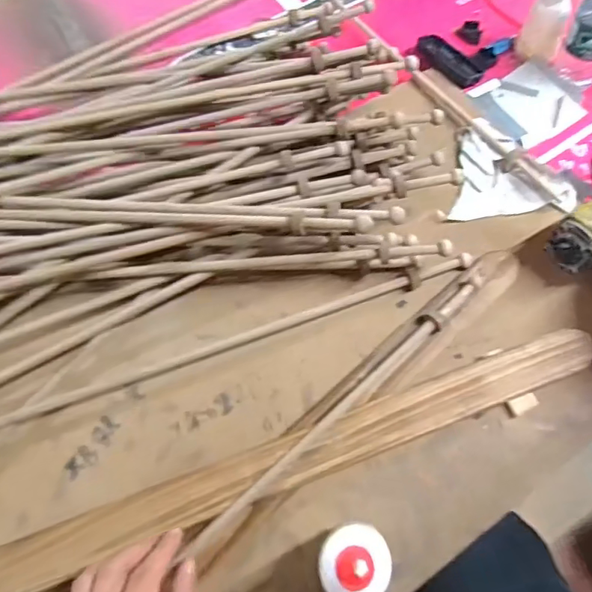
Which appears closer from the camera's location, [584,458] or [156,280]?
[156,280]

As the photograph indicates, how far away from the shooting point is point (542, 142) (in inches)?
25.96

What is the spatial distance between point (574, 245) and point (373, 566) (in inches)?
14.48

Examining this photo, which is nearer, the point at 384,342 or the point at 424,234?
the point at 384,342

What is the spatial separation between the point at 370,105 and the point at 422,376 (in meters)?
0.400

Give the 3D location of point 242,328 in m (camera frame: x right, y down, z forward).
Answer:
(-0.057, 0.035, 0.594)

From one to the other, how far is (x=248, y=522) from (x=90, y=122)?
48.7cm

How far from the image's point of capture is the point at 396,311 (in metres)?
0.579

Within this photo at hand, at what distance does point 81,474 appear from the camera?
0.551 m

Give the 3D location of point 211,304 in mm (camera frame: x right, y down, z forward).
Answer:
(-93, 8, 602)

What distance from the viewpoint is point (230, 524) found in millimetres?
505

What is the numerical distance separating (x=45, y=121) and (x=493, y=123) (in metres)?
0.565

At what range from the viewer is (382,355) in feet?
1.829

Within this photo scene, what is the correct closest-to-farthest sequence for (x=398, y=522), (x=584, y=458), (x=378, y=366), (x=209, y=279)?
(x=398, y=522), (x=378, y=366), (x=209, y=279), (x=584, y=458)

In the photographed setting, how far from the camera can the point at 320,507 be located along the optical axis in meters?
0.518

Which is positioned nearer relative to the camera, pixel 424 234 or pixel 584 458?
pixel 424 234

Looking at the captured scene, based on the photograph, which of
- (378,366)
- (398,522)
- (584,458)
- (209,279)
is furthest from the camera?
(584,458)

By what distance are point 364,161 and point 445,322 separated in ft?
0.685

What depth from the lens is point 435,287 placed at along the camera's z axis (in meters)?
0.583

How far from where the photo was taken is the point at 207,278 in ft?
1.945

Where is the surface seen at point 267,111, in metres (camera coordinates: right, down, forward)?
(-0.036, -0.243, 0.669)

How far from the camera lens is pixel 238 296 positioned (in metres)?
0.609

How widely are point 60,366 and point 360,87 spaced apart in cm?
44.6
